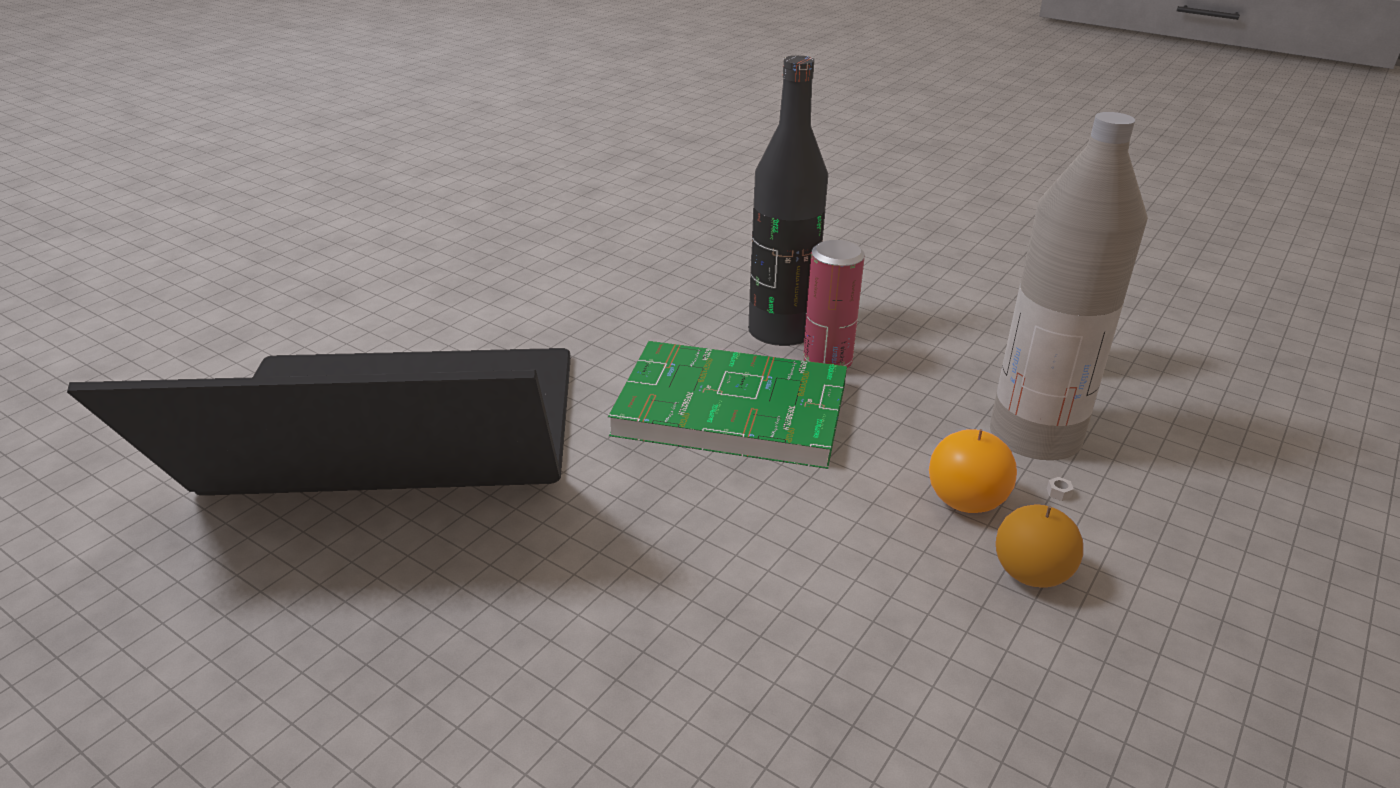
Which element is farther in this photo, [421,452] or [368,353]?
[368,353]

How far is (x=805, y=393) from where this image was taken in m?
0.962

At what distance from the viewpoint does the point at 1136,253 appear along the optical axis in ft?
2.669

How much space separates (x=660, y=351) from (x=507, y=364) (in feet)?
0.528

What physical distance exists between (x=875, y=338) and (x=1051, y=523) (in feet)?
1.276

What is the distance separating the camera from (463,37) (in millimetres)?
2155

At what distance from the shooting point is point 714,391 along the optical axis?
964mm

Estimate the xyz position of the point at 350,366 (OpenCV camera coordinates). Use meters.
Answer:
(-0.364, -0.029, 1.016)

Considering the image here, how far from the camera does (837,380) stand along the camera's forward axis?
3.222 feet

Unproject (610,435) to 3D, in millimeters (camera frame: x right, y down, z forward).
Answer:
(-86, 40, 939)

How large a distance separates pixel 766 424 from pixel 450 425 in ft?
0.992

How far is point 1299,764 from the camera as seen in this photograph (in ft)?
2.119

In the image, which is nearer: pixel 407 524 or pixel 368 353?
pixel 407 524

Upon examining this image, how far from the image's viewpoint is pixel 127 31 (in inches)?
85.42

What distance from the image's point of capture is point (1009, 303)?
1.168m

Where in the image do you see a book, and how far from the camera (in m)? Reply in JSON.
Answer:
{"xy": [731, 403], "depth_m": 0.947}

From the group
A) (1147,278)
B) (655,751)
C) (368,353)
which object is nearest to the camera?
(655,751)

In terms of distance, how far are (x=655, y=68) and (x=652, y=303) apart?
0.981 m

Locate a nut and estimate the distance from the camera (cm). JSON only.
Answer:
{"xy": [1060, 488], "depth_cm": 87.9}
